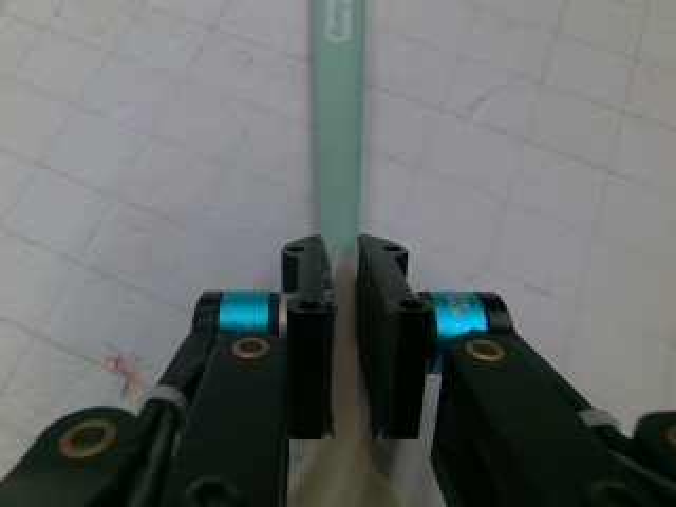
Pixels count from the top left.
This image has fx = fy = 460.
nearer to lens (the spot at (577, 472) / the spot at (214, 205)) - The spot at (577, 472)
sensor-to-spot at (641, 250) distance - 12.6cm
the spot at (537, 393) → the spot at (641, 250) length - 8.6cm
